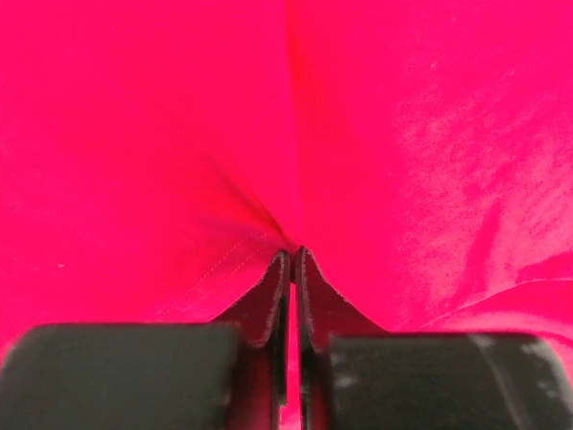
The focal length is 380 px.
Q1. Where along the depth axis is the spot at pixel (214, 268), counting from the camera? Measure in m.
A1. ~0.171m

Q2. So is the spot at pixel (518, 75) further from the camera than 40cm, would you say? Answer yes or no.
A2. no

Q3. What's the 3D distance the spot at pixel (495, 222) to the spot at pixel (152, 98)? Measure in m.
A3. ~0.161m

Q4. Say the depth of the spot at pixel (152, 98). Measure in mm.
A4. ~140mm

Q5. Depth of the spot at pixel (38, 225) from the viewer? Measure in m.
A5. ~0.156m

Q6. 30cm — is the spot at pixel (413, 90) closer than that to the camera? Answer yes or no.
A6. yes

